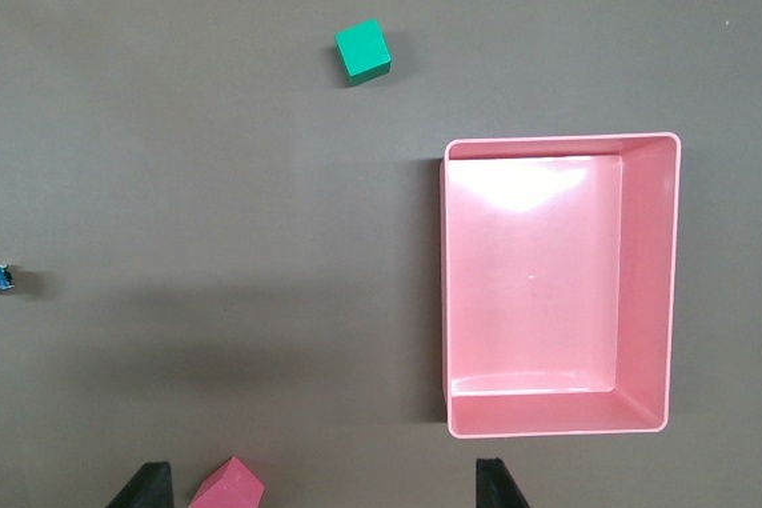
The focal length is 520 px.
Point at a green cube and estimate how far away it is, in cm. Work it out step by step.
Location: (363, 50)
Opposite edges: (343, 60), (385, 44)
Size in the image = sqrt((385 - 343)^2 + (60 - 44)^2) = 45 px
Actual size ≈ 4.9 cm
Distance from the camera = focal length * actual size / size in the image = 520 * 4.9 / 45 = 56.6 cm
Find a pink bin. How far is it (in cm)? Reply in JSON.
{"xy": [558, 224], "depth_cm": 63.3}
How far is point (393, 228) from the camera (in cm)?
64.0
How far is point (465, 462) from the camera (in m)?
0.68
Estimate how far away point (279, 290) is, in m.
0.65
